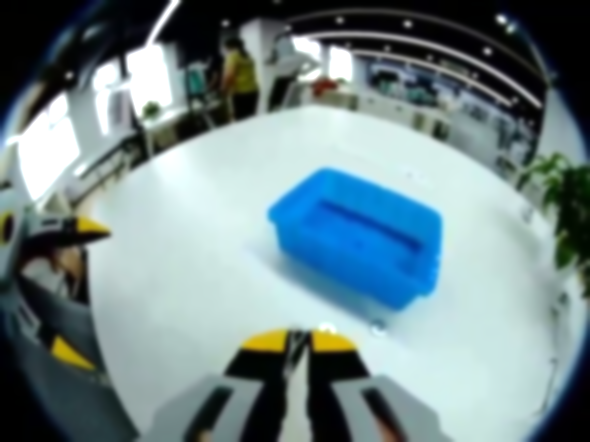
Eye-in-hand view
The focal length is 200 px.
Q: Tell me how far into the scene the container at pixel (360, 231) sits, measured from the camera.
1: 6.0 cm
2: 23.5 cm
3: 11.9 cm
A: 2
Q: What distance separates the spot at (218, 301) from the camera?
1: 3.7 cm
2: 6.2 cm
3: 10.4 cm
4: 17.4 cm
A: 4
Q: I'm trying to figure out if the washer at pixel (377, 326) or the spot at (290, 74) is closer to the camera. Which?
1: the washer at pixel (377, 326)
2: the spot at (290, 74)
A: 1
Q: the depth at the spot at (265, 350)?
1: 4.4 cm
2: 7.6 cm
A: 2
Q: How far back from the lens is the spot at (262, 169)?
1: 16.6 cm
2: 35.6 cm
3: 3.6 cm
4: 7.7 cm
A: 2
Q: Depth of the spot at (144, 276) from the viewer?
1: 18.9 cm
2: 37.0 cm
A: 1
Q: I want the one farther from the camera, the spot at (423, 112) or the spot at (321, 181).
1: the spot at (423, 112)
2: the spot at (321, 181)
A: 1
